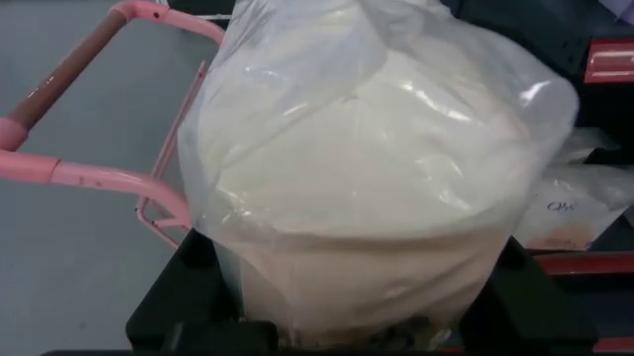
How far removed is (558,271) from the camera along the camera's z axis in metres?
0.62

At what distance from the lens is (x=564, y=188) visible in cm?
51.9

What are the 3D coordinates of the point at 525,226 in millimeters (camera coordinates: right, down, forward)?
(378, 78, 579)

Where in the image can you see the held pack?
[362,158]

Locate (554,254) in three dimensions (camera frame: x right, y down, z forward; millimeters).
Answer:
(461, 137, 620)

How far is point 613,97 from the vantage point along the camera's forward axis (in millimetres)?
661

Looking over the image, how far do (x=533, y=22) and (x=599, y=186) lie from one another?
310 millimetres

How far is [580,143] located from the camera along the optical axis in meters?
0.58

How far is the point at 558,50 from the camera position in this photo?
351mm

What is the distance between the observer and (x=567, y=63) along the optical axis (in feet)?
1.11

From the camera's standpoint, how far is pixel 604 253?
0.62 meters

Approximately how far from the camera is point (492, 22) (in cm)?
46.9
